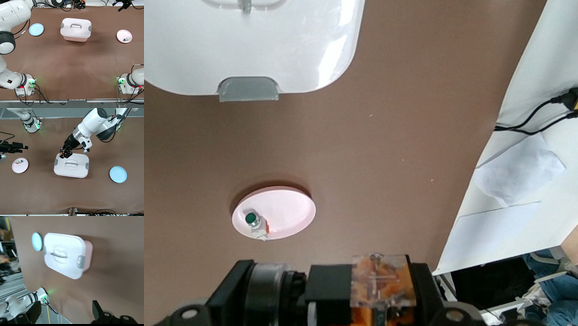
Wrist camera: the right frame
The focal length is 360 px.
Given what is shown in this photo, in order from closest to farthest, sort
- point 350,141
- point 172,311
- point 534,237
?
point 350,141 → point 172,311 → point 534,237

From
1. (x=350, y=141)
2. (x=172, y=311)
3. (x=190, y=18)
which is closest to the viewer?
(x=190, y=18)

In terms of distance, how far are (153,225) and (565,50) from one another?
0.904m

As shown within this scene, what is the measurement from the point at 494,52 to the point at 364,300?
622 mm

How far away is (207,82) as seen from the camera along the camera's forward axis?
371mm

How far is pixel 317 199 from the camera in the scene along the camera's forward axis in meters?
0.822

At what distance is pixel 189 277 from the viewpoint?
0.920 m

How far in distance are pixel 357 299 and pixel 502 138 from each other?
795 millimetres

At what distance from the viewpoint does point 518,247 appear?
1368 millimetres

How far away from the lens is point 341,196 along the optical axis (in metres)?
0.836

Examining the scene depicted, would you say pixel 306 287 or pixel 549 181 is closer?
pixel 306 287

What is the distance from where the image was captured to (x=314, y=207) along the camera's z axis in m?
0.824

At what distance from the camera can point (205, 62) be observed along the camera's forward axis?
0.355 metres

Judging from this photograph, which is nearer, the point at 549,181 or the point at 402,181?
the point at 402,181

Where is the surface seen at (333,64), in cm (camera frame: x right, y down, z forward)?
(-3.1, -11.0, 39.8)

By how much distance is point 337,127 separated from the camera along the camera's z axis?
2.214 feet

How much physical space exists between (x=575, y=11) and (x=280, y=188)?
64.6cm

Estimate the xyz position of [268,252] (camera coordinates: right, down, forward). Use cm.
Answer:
(-24.2, 23.4, 93.2)

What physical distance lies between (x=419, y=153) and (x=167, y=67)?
0.556 meters

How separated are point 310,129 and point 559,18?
48.8 cm

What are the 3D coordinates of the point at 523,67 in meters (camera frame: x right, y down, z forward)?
(0.318, -0.186, 0.693)

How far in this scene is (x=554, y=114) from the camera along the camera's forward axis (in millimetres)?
826

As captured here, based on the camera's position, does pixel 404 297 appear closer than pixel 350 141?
Yes
